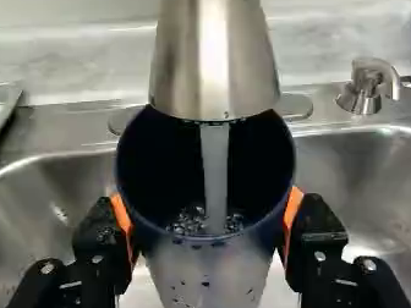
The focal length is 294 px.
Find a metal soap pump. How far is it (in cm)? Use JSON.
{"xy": [367, 88], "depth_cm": 35.8}
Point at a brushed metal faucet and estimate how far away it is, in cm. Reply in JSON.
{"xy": [212, 52], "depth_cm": 10.4}
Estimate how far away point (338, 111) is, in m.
0.378
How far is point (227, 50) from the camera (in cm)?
10.4
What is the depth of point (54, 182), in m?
0.357
